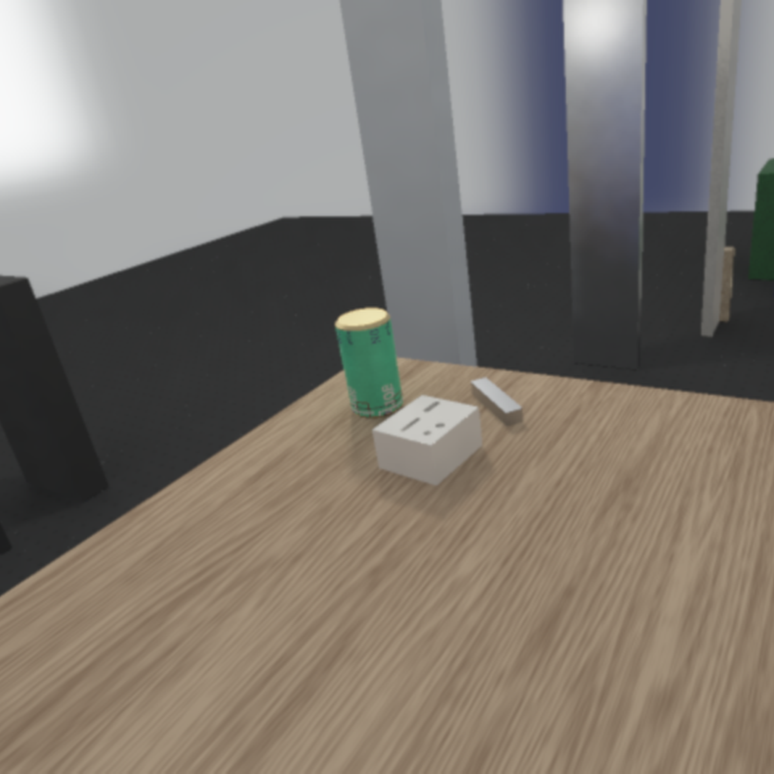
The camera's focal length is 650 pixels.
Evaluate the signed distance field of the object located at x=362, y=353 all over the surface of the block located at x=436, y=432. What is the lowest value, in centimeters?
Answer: ~6.5 cm
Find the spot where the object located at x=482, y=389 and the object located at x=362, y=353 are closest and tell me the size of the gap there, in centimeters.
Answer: ~8.8 cm
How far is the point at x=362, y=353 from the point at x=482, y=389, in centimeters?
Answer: ~15.5 cm
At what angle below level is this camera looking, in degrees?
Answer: ~24 deg
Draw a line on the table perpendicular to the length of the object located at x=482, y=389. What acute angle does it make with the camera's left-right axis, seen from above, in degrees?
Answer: ~13 deg
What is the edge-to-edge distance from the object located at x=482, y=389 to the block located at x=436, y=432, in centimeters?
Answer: ~4.7 cm
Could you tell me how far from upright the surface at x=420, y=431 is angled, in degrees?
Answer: ~88 deg
